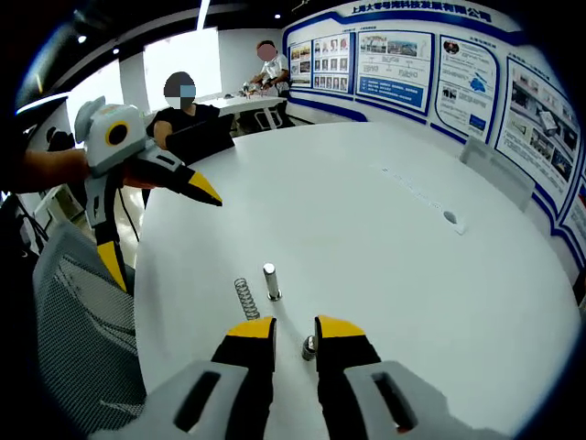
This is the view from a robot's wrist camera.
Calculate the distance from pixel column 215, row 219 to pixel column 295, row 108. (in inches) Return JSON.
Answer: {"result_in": 179.6}
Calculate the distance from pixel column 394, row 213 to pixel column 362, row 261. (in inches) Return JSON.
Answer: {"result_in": 5.6}
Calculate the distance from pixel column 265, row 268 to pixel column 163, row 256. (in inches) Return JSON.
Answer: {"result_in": 8.1}
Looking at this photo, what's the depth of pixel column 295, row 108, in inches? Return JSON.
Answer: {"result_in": 155.3}
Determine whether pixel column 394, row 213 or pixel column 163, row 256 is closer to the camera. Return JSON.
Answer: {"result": "pixel column 163, row 256"}
